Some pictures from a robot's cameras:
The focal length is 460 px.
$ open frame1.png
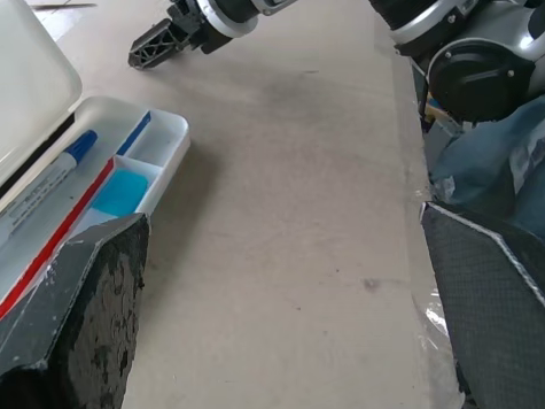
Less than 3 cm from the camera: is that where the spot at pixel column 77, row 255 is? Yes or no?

No.

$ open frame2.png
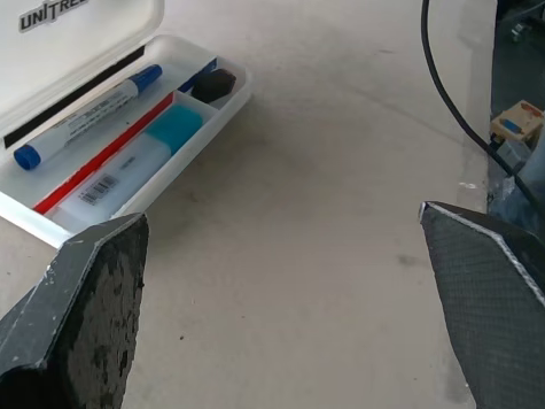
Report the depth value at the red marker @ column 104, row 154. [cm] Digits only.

25.6

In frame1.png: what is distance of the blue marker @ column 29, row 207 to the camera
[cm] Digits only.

25.8

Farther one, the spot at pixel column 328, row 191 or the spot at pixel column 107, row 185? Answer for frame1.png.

spot at pixel column 328, row 191

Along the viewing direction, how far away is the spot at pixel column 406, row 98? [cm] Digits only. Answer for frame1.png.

44.0

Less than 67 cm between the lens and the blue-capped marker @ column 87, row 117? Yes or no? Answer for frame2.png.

Yes.

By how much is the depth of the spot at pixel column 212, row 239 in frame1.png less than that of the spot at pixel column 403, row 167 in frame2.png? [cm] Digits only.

4.8

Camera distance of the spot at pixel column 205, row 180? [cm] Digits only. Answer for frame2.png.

27.3

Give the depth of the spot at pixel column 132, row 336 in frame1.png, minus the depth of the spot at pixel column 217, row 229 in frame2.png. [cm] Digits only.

-16.1

